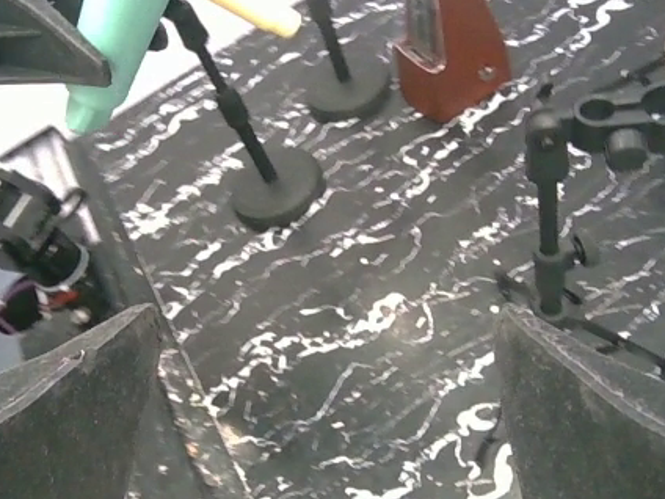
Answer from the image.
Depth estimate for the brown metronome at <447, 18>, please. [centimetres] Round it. 61 centimetres
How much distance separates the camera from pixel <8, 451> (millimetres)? 80 millimetres
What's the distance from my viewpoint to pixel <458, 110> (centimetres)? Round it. 68 centimetres
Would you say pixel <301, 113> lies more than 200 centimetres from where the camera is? no
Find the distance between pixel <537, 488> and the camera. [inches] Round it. 5 inches
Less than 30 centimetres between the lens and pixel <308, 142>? no
